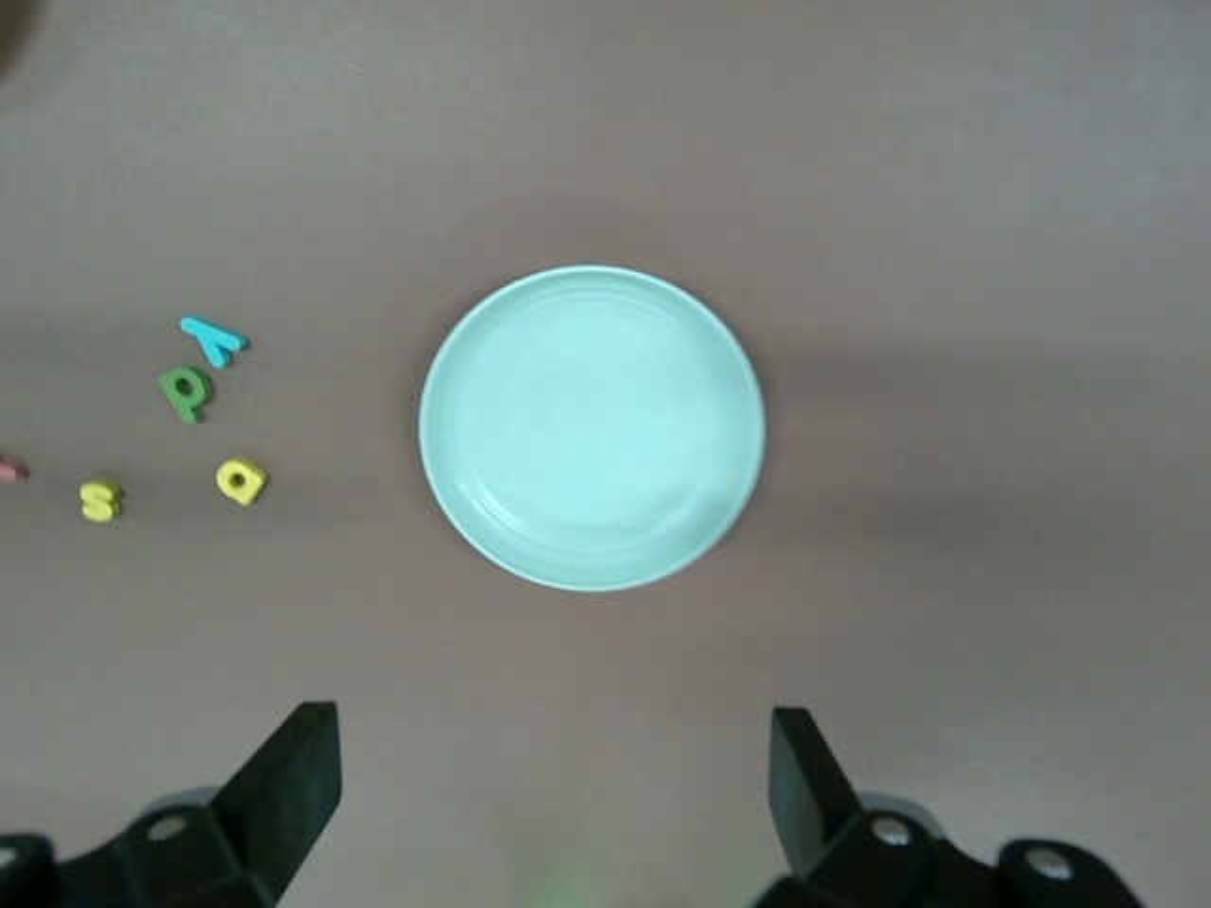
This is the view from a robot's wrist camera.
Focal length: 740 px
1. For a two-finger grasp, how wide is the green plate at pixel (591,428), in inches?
Around 7.9 in, I'd say.
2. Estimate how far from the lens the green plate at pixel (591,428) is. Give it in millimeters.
Looks like 448 mm.
